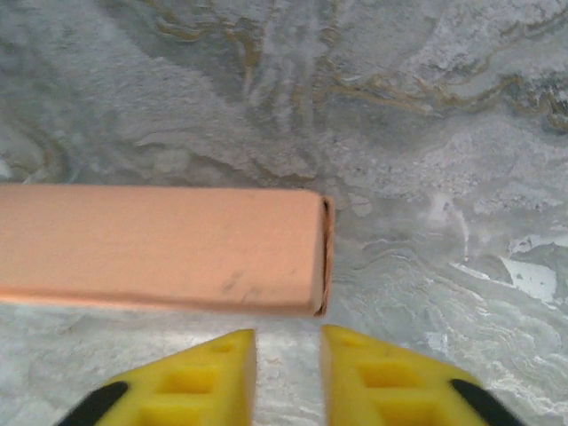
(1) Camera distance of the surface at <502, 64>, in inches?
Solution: 7.6 inches.
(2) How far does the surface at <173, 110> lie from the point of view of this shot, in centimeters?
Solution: 22.3 centimeters.
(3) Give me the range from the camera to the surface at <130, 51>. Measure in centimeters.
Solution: 22.3 centimeters.
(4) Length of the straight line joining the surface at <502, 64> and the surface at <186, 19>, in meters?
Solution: 0.189 meters.
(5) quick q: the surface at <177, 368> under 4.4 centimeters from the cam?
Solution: No.
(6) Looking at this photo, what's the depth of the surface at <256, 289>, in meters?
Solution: 0.097 meters.
